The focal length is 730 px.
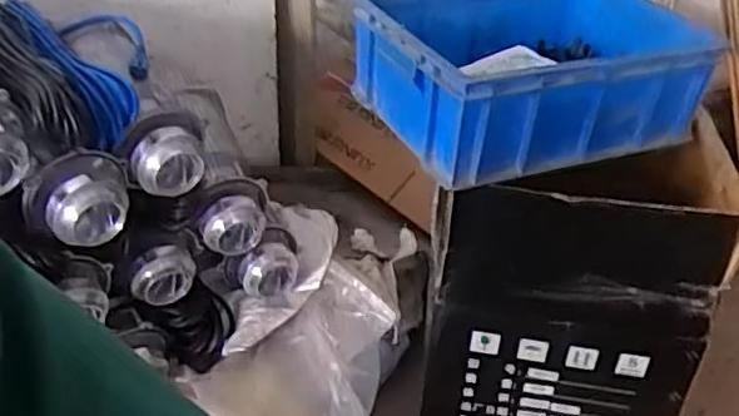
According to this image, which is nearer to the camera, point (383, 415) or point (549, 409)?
point (549, 409)

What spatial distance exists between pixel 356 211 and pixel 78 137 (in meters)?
0.726

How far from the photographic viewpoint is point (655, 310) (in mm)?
893

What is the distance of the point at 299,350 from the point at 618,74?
22.85 inches

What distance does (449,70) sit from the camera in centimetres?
78.9

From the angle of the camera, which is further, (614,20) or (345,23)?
(345,23)

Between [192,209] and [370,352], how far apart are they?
331mm

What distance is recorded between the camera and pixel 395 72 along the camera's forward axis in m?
0.885

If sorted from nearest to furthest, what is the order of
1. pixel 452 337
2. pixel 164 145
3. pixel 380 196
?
pixel 164 145, pixel 452 337, pixel 380 196

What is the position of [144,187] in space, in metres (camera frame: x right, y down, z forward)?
(-0.280, -0.026, 0.907)

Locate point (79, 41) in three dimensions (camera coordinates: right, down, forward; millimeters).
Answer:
(-393, -225, 986)

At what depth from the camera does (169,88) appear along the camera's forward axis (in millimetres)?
1117

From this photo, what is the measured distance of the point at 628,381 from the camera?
0.955m

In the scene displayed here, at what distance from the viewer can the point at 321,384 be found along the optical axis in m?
1.053

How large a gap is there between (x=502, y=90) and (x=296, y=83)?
2.454ft

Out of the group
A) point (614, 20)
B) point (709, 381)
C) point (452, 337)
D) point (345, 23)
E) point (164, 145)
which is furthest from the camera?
point (345, 23)

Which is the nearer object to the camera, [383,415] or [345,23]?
[383,415]

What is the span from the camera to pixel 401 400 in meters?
1.145

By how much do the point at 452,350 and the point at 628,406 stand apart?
24.7cm

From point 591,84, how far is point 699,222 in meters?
0.199

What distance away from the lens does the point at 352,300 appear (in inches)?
42.99

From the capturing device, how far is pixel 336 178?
1.519m

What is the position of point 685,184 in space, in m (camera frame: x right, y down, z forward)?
(0.410, -0.030, 0.944)
